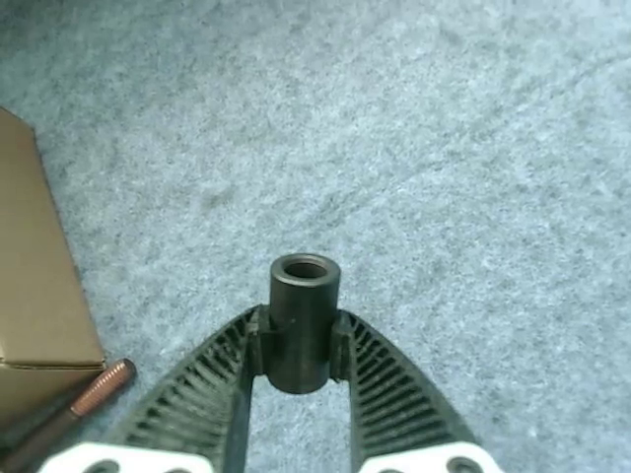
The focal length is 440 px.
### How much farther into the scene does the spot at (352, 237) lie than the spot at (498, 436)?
approx. 3.2cm

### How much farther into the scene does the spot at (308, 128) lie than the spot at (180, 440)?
approx. 12.7cm

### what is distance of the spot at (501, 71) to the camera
approx. 18.8cm

